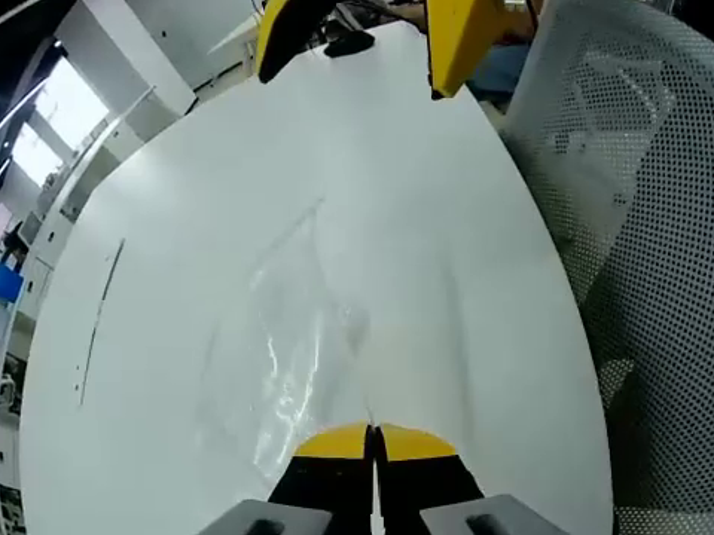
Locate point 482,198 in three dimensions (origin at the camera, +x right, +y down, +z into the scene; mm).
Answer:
(98, -55, 232)

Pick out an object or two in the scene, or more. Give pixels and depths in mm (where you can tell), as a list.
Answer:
- clear plastic zip bag [283, 354]
- white mesh chair [695, 292]
- white table [152, 410]: 245 mm

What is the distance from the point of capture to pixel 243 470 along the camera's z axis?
7.37 inches

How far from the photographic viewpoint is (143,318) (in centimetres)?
31.9

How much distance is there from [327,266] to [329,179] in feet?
0.34

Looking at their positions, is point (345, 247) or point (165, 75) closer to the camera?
point (345, 247)

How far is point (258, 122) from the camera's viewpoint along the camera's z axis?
1.499 feet

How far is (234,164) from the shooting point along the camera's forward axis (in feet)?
1.34

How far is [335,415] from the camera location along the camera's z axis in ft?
0.62

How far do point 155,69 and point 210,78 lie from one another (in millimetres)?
1040

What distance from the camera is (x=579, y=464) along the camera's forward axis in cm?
11.8

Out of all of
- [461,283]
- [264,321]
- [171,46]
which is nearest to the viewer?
[461,283]

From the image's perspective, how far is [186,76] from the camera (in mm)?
3592

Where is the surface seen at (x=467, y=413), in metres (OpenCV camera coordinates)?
(0.064, 0.084, 0.161)

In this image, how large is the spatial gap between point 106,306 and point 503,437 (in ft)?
1.76

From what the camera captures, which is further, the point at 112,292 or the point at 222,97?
the point at 222,97

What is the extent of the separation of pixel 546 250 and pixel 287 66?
25.72 inches

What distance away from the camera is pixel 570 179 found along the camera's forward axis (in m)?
0.20
